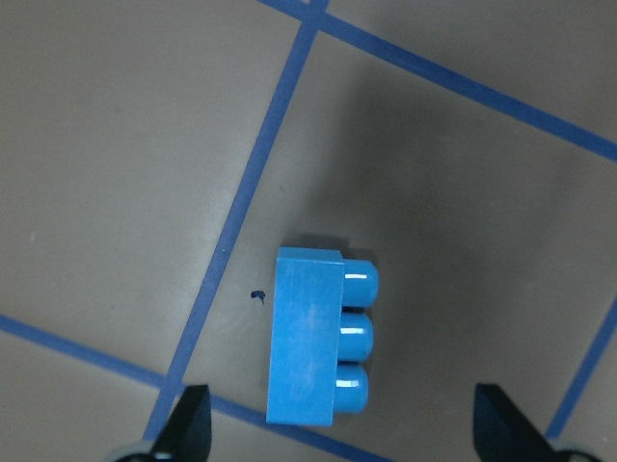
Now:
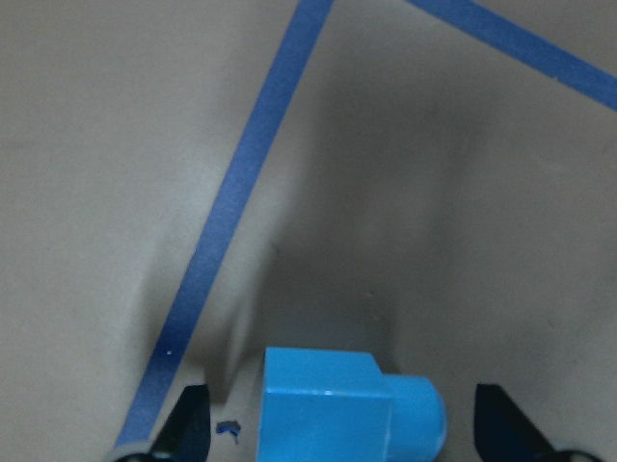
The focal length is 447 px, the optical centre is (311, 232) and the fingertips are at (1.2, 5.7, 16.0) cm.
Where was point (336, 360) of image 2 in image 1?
[318, 251]
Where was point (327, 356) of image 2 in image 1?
[313, 249]
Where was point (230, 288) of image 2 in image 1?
[258, 212]
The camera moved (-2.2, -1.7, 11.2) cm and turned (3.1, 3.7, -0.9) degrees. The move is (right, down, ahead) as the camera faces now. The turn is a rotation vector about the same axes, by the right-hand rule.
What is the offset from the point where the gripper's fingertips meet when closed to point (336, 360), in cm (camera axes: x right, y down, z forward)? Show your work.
Same point in image 1: (318, 251)
Lens distortion: small
With the camera's turn undone = (318, 251) rotated by (-3.1, -3.7, 0.9) degrees = (289, 275)
Disparity in y = 275 - 360 = -85 px
Pixels from centre = 275 - 232 = 43 px
Depth = (focal length * move down - pixels from centre * move ahead) / disparity = (447 * (-1.7) - 43 * 11.2) / (-85) = (-759.9 - 481.6) / (-85) = -1241.5 / (-85) = 14.6 cm
Right of the camera = (x - centre x) * depth / focal length = (336 - 311) * 14.6 / 447 = 0.8 cm
Down from the camera = (y - centre y) * depth / focal length = (360 - 232) * 14.6 / 447 = 4.2 cm
From the fingertips = (right, down, depth) - fingertips = (0.8, 4.2, 14.6) - (1.2, 5.7, 16.0) = (-0.4, -1.5, -1.4) cm
Would closing now pinch that exact spot? maybe
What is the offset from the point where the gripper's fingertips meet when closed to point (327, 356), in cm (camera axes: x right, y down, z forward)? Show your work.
Same point in image 1: (313, 249)
Lens distortion: small
With the camera's turn undone = (313, 249) rotated by (-3.1, -3.7, 0.9) degrees = (284, 273)
Disparity in y = 273 - 356 = -83 px
Pixels from centre = 273 - 232 = 41 px
Depth = (focal length * move down - pixels from centre * move ahead) / disparity = (447 * (-1.7) - 41 * 11.2) / (-83) = (-759.9 - 459.2) / (-83) = -1219.1 / (-83) = 14.7 cm
Right of the camera = (x - centre x) * depth / focal length = (327 - 311) * 14.7 / 447 = 0.5 cm
Down from the camera = (y - centre y) * depth / focal length = (356 - 232) * 14.7 / 447 = 4.1 cm
From the fingertips = (right, down, depth) - fingertips = (0.5, 4.1, 14.7) - (1.2, 5.7, 16.0) = (-0.7, -1.6, -1.3) cm
Would closing now pinch that exact spot? no
